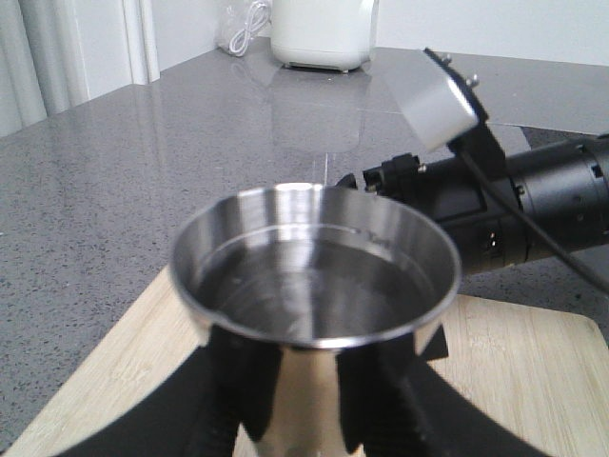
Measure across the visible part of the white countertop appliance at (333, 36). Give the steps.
Physical size ≈ 20.6 cm
Edges: (270, 36), (374, 36)
Size in pixels = 374 - 270 = 104 px
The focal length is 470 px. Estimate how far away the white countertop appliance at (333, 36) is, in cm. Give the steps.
Distance from the camera = focal length · physical size / size in pixels = 470 · 20.6 / 104 = 93.1 cm
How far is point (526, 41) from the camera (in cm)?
115.8
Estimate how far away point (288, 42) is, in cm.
92.3
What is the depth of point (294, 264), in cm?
10.1
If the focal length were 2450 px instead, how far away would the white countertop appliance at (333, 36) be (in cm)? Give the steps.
Distance from the camera = focal length · physical size / size in pixels = 2450 · 20.6 / 104 = 485.3 cm
